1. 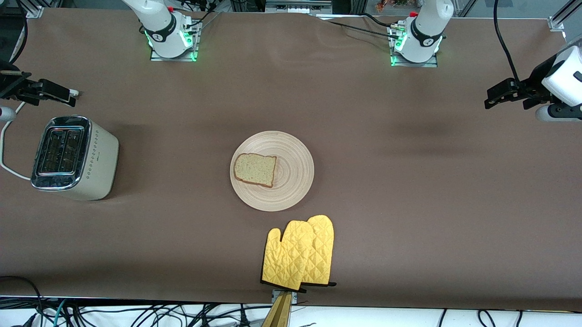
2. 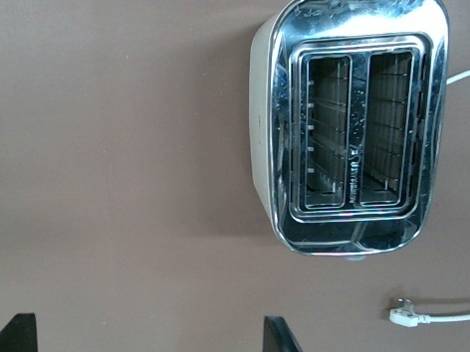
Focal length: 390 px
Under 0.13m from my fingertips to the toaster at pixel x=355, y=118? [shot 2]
No.
